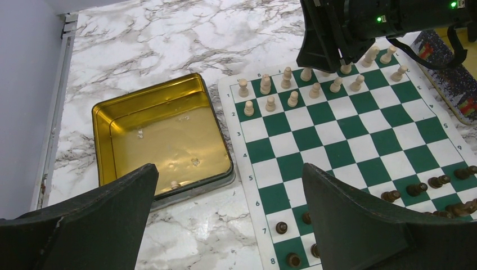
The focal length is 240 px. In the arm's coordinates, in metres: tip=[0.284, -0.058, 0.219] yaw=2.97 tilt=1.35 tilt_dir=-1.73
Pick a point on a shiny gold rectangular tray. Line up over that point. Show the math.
Shiny gold rectangular tray: at (156, 127)
Where the gripper would land: (244, 220)
Offset right in the picture ≈ -0.140 m
Offset up in the picture ≈ 0.144 m
Picture right, in the arm's axes = (cos(yaw), sin(yaw)) = (cos(2.97), sin(2.97)) = (-0.985, 0.171)
Picture up, in the arm's axes = (-sin(yaw), cos(yaw)) = (-0.171, -0.985)
Move = offset right × picture right + offset up × picture up = -0.140 × (-0.985, 0.171) + 0.144 × (-0.171, -0.985) = (0.113, -0.166) m
Goal = tip + move = (0.284, -0.058) + (0.113, -0.166) = (0.397, -0.224) m
Distance to move = √(0.113² + (-0.166)²) = 0.201 m
Lined up before the move (within 0.02 m)? 0.201 ≥ 0.02, so no
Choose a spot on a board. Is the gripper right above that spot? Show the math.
Board: at (376, 135)
Where the gripper would land: (244, 220)
Offset right in the picture ≈ 0.203 m
Offset up in the picture ≈ 0.119 m
Picture right, in the arm's axes = (cos(yaw), sin(yaw)) = (cos(2.97), sin(2.97)) = (-0.985, 0.171)
Picture up, in the arm's axes = (-sin(yaw), cos(yaw)) = (-0.171, -0.985)
Move = offset right × picture right + offset up × picture up = 0.203 × (-0.985, 0.171) + 0.119 × (-0.171, -0.985) = (-0.220, -0.083) m
Goal = tip + move = (0.284, -0.058) + (-0.220, -0.083) = (0.064, -0.141) m
Distance to move = √((-0.220)² + (-0.083)²) = 0.235 m
Lined up (within 0.02 m)? 0.235 ≥ 0.02, so no
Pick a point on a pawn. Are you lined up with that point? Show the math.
Pawn: at (396, 77)
Where the gripper would land: (244, 220)
Offset right in the picture ≈ 0.258 m
Offset up in the picture ≈ 0.222 m
Picture right, in the arm's axes = (cos(yaw), sin(yaw)) = (cos(2.97), sin(2.97)) = (-0.985, 0.171)
Picture up, in the arm's axes = (-sin(yaw), cos(yaw)) = (-0.171, -0.985)
Move = offset right × picture right + offset up × picture up = 0.258 × (-0.985, 0.171) + 0.222 × (-0.171, -0.985) = (-0.292, -0.175) m
Goal = tip + move = (0.284, -0.058) + (-0.292, -0.175) = (-0.008, -0.233) m
Distance to move = √((-0.292)² + (-0.175)²) = 0.340 m
Lined up (within 0.02 m)? 0.340 ≥ 0.02, so no
